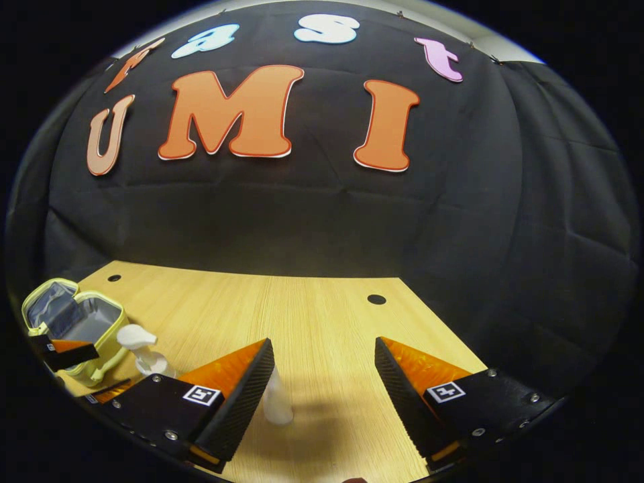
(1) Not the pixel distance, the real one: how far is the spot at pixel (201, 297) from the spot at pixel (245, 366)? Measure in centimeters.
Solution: I'd say 47.6 cm.
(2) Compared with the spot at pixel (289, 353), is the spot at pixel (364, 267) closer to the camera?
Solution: no
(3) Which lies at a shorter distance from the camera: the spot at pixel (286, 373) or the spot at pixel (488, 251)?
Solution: Should be the spot at pixel (286, 373).
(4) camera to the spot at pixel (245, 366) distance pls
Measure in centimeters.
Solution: The spot at pixel (245, 366) sits about 10.2 cm away.
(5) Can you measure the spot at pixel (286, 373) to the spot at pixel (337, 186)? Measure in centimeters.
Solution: Just about 49.0 cm.
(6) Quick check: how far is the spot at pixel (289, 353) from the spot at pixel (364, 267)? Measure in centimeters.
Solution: My estimate is 40.3 cm.
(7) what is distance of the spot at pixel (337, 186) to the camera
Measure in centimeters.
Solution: Close to 53.7 cm.
